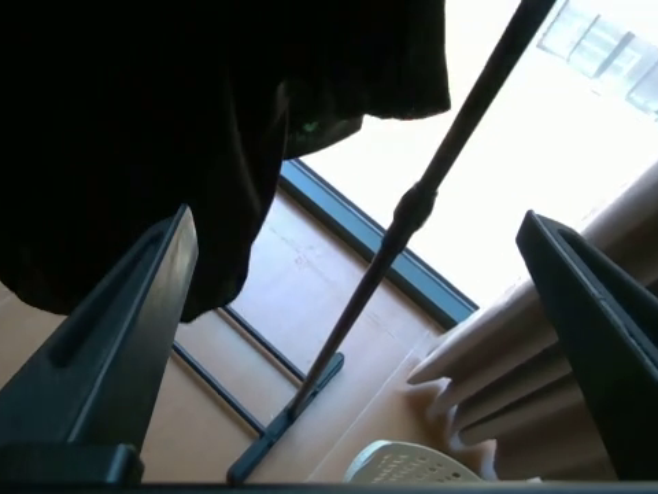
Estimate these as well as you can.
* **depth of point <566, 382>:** 835 millimeters
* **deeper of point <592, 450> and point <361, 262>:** Point <361, 262>
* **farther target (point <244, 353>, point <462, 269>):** Point <462, 269>
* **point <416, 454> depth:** 831 millimeters
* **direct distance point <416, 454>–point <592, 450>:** 354 millimeters
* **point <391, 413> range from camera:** 1155 millimeters
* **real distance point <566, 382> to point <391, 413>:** 467 millimeters
